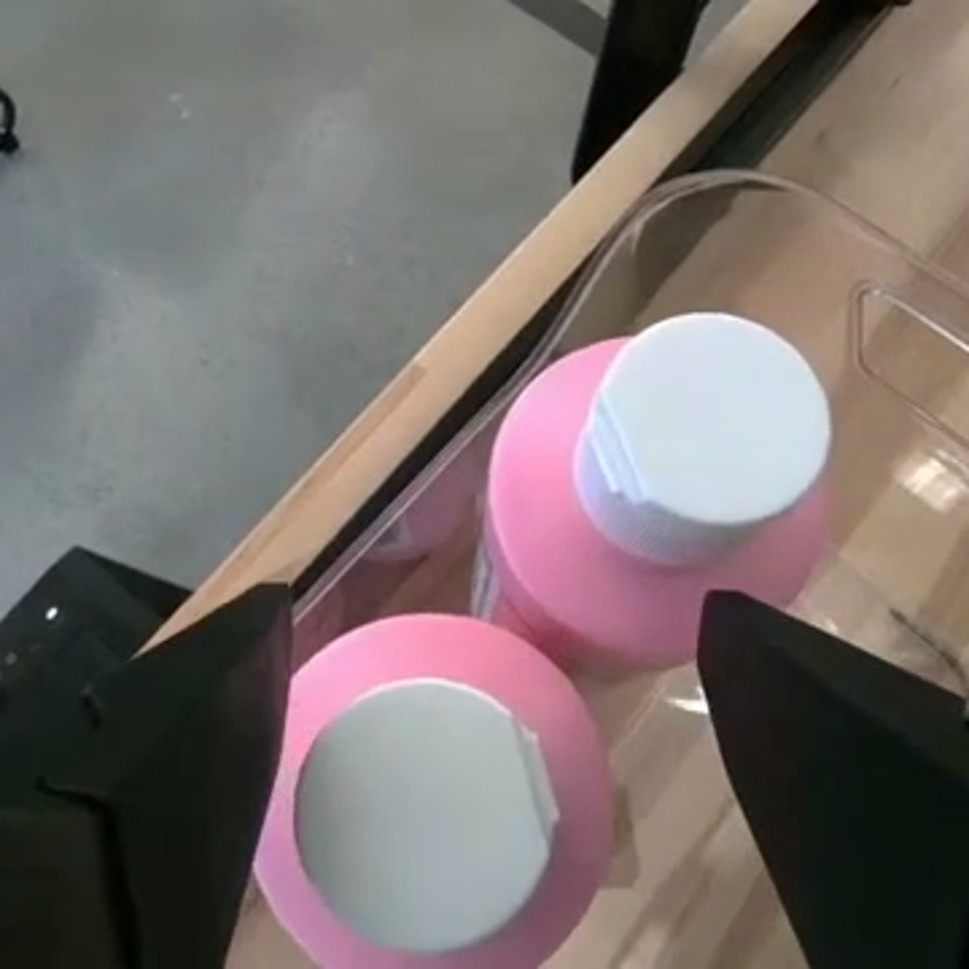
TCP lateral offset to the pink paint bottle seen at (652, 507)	Right by 0.016 meters.
